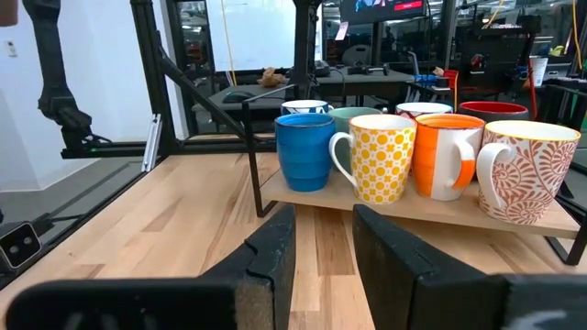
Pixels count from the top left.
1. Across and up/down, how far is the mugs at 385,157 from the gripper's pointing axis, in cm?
Right 9.3 cm and down 6.1 cm
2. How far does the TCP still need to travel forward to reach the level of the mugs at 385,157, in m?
0.247 m
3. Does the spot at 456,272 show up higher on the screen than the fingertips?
No
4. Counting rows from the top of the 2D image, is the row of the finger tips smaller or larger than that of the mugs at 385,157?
Larger
